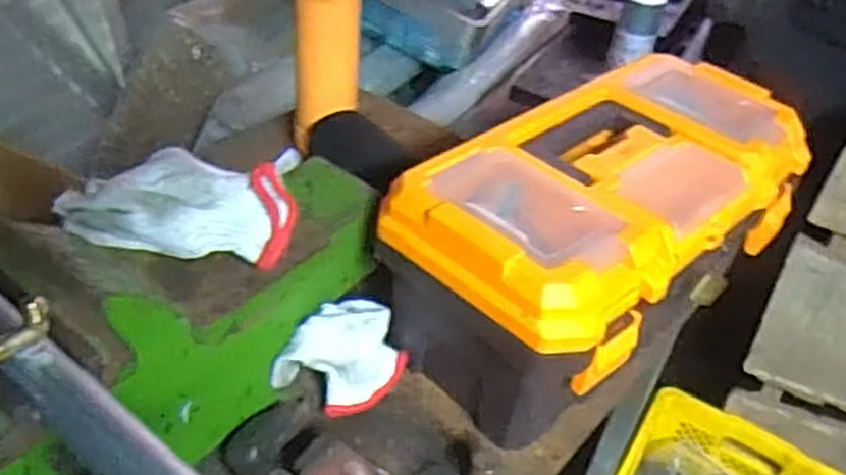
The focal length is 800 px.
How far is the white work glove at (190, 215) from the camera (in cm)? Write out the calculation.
Endpoints: (52, 206), (299, 209)
Real size ≈ 18.6 cm
Size in the image = √((299 - 52)² + (209 - 206)²) = 247 px
Depth = focal length × real size / size in the image = 800 × 18.6 / 247 = 60.2 cm
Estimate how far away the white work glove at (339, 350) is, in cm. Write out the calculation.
Endpoints: (273, 361), (408, 361)
Real size ≈ 11.6 cm
Size in the image = 408 - 273 = 135 px
Depth = focal length × real size / size in the image = 800 × 11.6 / 135 = 68.7 cm
